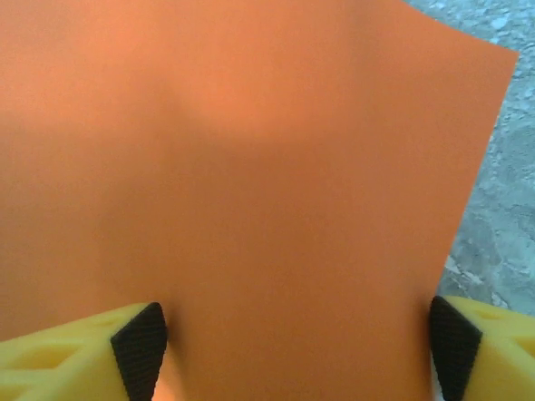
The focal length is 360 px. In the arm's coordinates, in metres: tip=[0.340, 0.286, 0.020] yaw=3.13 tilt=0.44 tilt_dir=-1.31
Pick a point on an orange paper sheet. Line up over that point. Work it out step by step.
Orange paper sheet: at (245, 147)
Spot straight below the gripper: (296, 314)
Gap right in the image ≈ -0.014 m
Gap up in the image ≈ 0.046 m
Image right, in the arm's axes = (cos(yaw), sin(yaw)) = (cos(3.13), sin(3.13)) = (-1.000, 0.012)
Image up, in the arm's axes = (-sin(yaw), cos(yaw)) = (-0.012, -1.000)
Move = gap right * image right + gap up * image up = -0.014 * (-1.000, 0.012) + 0.046 * (-0.012, -1.000) = (0.013, -0.046) m
New position = tip + move = (0.340, 0.286) + (0.013, -0.046) = (0.353, 0.240) m
Distance to move = sqrt(0.013^2 + (-0.046)^2) = 0.048 m
Lined up already (within 0.02 m)? 0.048 >= 0.02, so no
